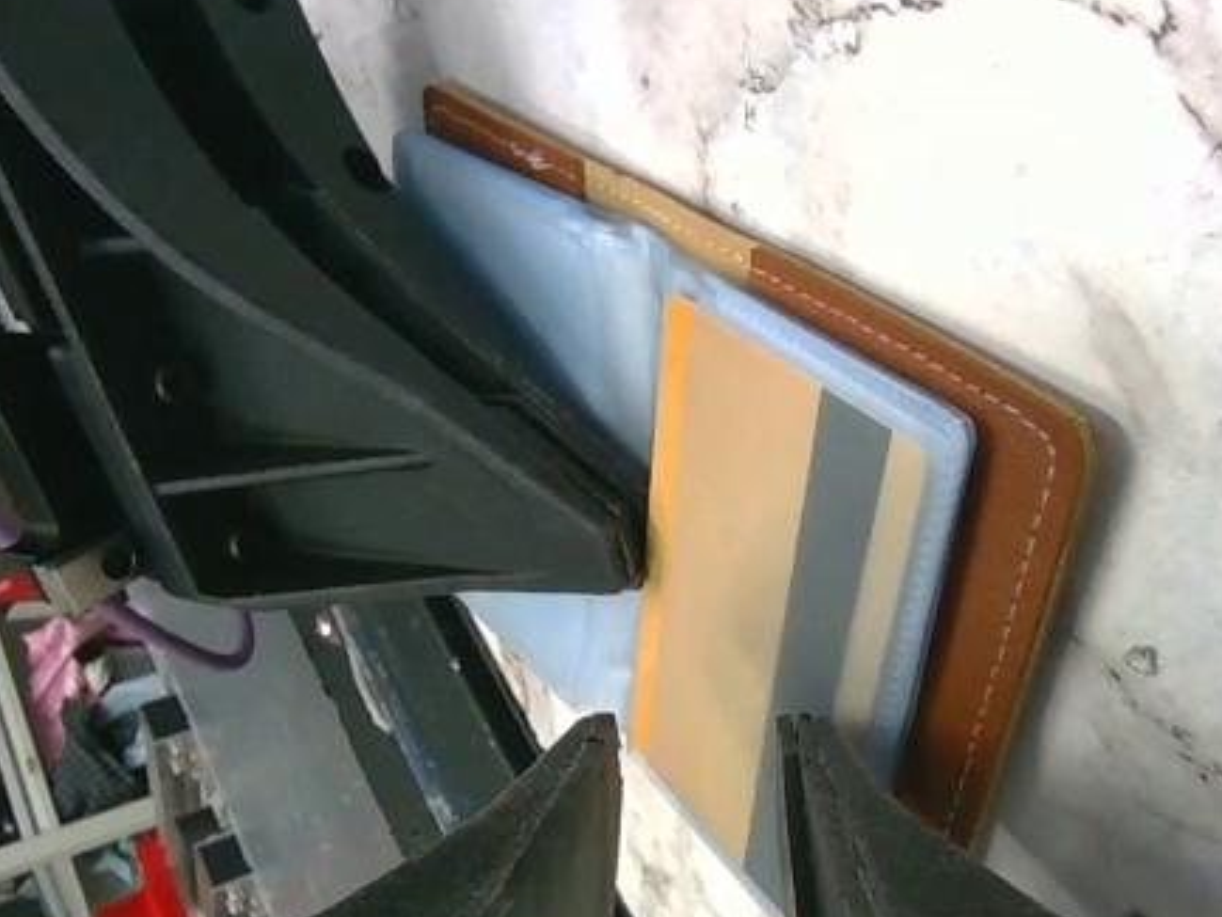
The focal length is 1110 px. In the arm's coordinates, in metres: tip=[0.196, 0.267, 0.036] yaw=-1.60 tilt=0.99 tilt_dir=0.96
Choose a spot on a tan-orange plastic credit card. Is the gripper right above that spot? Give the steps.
Tan-orange plastic credit card: at (726, 560)
Spot straight below the gripper: (796, 704)
Gap right in the image ≈ -0.016 m
Gap up in the image ≈ 0.018 m
Image right, in the arm's axes = (cos(yaw), sin(yaw)) = (cos(-1.60), sin(-1.60)) = (-0.029, -1.000)
Image up, in the arm's axes = (-sin(yaw), cos(yaw)) = (1.000, -0.029)
Move = gap right * image right + gap up * image up = -0.016 * (-0.029, -1.000) + 0.018 * (1.000, -0.029) = (0.018, 0.015) m
Target = tip + move = (0.196, 0.267) + (0.018, 0.015) = (0.214, 0.282) m
Distance to move = sqrt(0.018^2 + 0.015^2) = 0.023 m
Lined up (within 0.02 m)? 0.023 >= 0.02, so no
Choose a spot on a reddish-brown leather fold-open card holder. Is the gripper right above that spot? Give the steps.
Reddish-brown leather fold-open card holder: at (1023, 560)
Spot straight below the gripper: (796, 704)
Gap right in the image ≈ 0.035 m
Gap up in the image ≈ 0.031 m
Image right, in the arm's axes = (cos(yaw), sin(yaw)) = (cos(-1.60), sin(-1.60)) = (-0.029, -1.000)
Image up, in the arm's axes = (-sin(yaw), cos(yaw)) = (1.000, -0.029)
Move = gap right * image right + gap up * image up = 0.035 * (-0.029, -1.000) + 0.031 * (1.000, -0.029) = (0.030, -0.036) m
Target = tip + move = (0.196, 0.267) + (0.030, -0.036) = (0.226, 0.231) m
Distance to move = sqrt(0.030^2 + (-0.036)^2) = 0.047 m
Lined up (within 0.02 m)? 0.047 >= 0.02, so no
